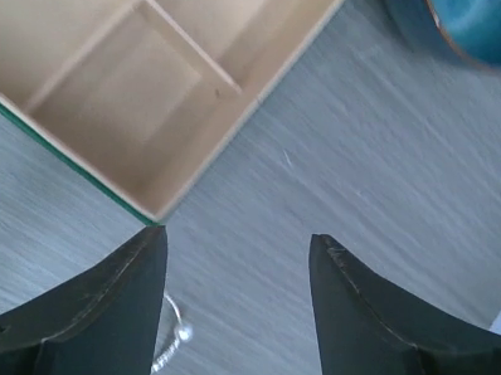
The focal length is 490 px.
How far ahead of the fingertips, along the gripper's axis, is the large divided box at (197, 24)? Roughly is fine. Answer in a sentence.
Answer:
The gripper's remaining advance to be level with the large divided box at (197, 24) is 16 centimeters.
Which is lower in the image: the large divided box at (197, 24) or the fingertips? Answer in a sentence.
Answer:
In the image, the fingertips appear lower than the large divided box at (197, 24).
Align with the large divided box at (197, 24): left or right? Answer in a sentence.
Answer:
In this image, the large divided box at (197, 24) sits on the gripper's left.
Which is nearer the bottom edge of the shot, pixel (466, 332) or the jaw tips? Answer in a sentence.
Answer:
Pixel (466, 332) is closer to the bottom edge than the jaw tips.
